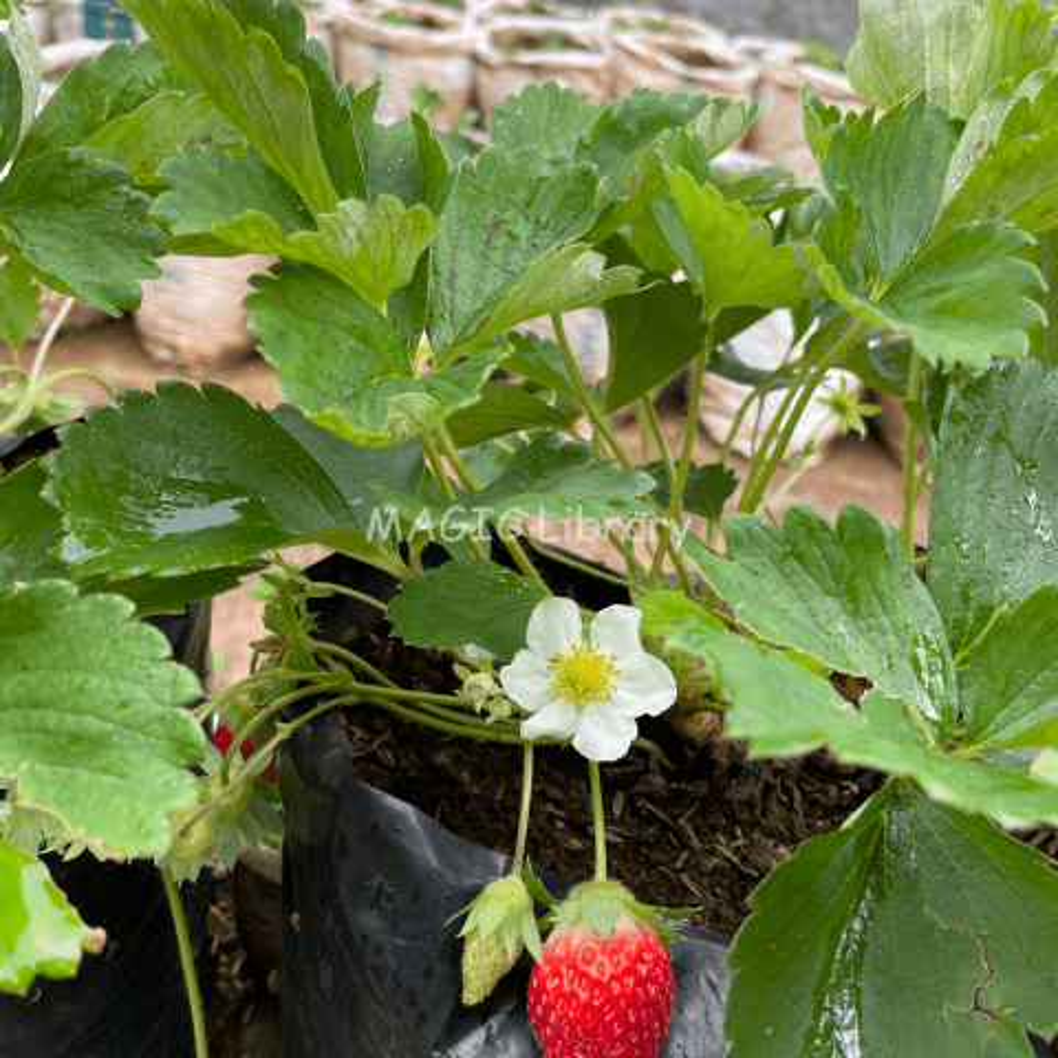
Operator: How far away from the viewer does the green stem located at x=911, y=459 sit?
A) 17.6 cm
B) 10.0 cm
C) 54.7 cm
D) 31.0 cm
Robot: D
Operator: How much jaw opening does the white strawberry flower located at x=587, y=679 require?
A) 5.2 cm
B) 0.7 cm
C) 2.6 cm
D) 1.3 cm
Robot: C
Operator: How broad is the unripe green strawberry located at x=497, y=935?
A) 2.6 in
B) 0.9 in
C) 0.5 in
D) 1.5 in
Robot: C
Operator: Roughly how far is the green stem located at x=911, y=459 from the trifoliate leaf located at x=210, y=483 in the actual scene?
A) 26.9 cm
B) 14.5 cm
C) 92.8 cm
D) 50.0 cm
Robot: B
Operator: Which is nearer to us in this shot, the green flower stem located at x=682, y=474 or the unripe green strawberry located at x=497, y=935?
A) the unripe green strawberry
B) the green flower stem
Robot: A
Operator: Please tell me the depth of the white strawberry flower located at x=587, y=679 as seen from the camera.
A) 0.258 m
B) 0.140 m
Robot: A
